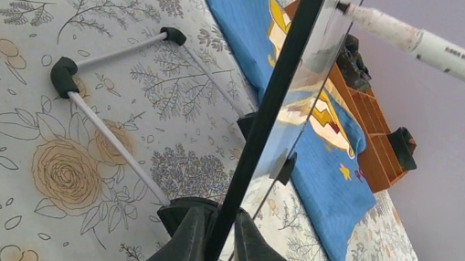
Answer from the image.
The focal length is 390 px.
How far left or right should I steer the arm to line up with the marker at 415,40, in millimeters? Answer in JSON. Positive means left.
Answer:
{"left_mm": -71}
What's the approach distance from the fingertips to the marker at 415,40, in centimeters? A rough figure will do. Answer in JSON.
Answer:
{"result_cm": 5}
